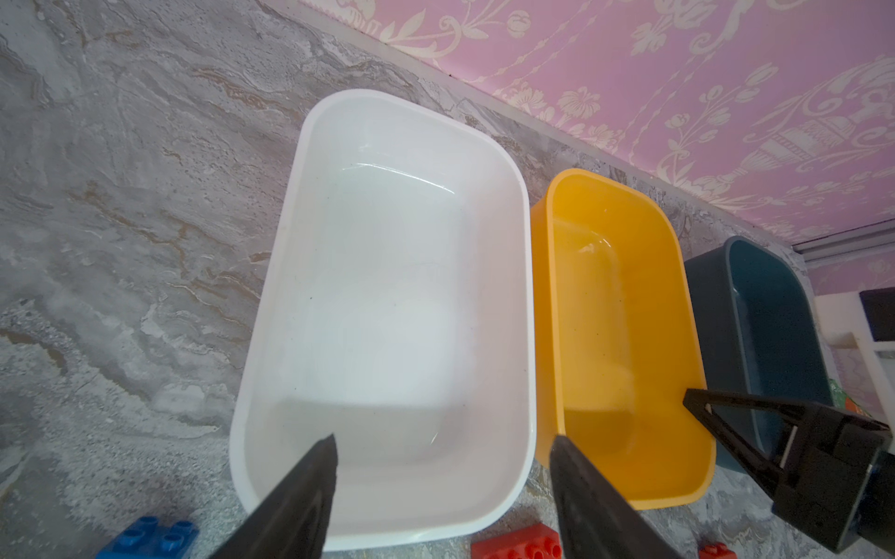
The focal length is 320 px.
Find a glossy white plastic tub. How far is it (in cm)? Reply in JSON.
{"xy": [389, 357], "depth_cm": 23.3}
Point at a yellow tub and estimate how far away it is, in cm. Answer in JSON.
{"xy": [616, 346], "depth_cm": 32.4}
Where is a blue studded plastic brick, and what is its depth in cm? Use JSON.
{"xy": [147, 540], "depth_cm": 15.1}
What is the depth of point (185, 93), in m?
0.227
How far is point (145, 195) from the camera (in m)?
0.201
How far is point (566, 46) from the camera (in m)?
0.320
